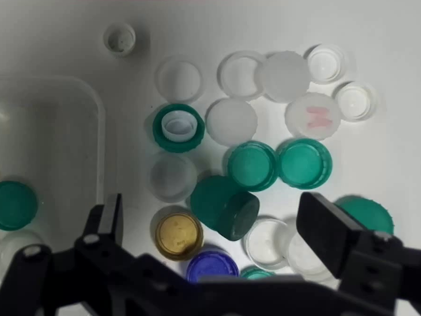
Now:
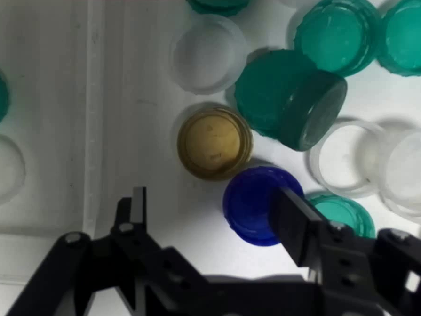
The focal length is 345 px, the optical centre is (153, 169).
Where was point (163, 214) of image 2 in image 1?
hidden
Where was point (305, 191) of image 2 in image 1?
[240, 267]
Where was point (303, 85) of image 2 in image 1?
[230, 200]
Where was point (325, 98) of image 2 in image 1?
[244, 209]
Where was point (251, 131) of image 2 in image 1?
[202, 226]
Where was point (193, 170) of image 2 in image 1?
[165, 253]
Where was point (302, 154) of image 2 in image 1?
[239, 240]
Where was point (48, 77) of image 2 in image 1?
[64, 190]
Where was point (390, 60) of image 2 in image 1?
[287, 179]
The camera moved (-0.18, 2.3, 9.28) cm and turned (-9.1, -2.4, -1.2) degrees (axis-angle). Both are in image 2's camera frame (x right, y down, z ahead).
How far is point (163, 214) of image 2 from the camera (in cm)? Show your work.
Same point in image 1: hidden, so can't triangulate
Depth: about 20.2 cm
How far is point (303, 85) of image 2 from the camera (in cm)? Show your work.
Same point in image 1: (230, 200)
Lens distortion: small
Corrected for the turn = (230, 200) rotated by (9.1, 2.4, 1.2) degrees = (245, 147)
Parallax in y = 147 - 85 = 62 px
Pixels from centre = 147 - 169 = -22 px
Depth = (focal length * move down - pixels from centre * move ahead) / parallax = (345 * 2.3 - (-22) * 9.28) / 62 = (793.5 - (-204.16)) / 62 = 997.66 / 62 = 16.1 cm
